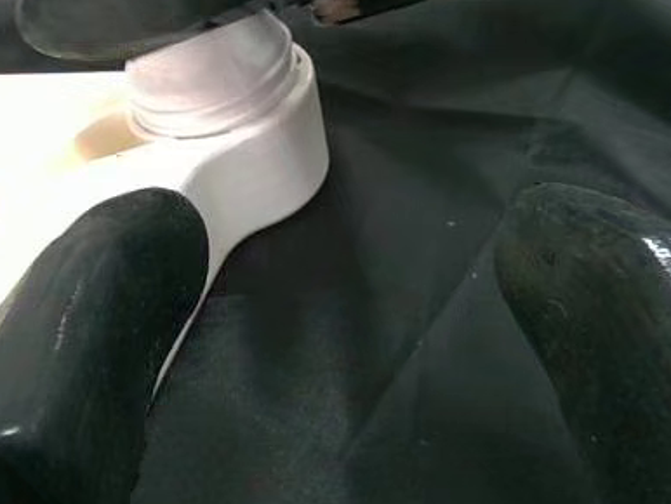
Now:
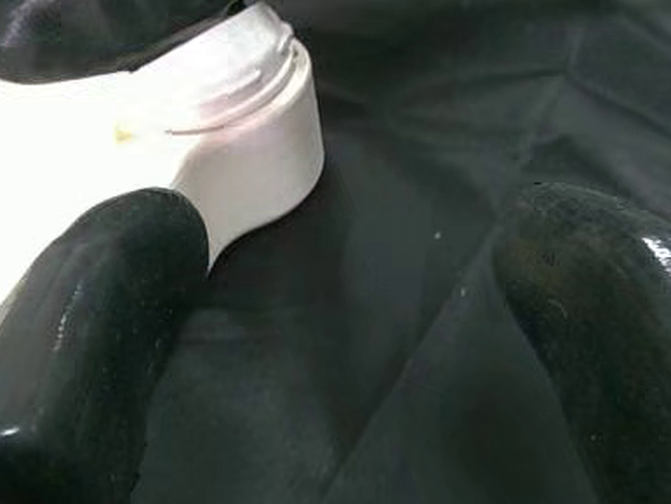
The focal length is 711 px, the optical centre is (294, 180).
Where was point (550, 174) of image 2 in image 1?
[561, 165]
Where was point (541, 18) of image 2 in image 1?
[554, 11]
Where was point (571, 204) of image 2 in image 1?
on the gripper
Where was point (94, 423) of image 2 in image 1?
on the gripper
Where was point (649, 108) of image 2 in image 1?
[658, 98]
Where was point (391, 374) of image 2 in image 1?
[409, 357]
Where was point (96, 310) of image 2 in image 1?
on the gripper
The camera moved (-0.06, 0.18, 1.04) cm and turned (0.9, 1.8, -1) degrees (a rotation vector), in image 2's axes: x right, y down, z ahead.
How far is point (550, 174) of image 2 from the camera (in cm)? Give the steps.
Same point in image 1: (561, 165)
Lens distortion: small
Corrected for the turn = (561, 165) rotated by (-0.9, -1.8, 1) degrees = (536, 181)
Shift in x = 536 - 550 = -14 px
Pixels from centre = 536 - 294 = 242 px
Depth = (focal length * move right - pixels from centre * move ahead) / shift = (711 * (-0.06) - 242 * 1.04) / (-14) = (-42.66 - 251.68) / (-14) = -294.34 / (-14) = 21.0 cm
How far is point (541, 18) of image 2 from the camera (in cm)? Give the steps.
Same point in image 1: (554, 11)
Lens distortion: small
Corrected for the turn = (554, 11) rotated by (-0.9, -1.8, 1) degrees = (531, 29)
Shift in y = 29 - 18 = 11 px
Pixels from centre = 29 - 180 = -151 px
Depth = (focal length * move down - pixels from centre * move ahead) / shift = (711 * 0.18 - (-151) * 1.04) / 11 = (127.98 - (-157.04)) / 11 = 285.02 / 11 = 25.9 cm
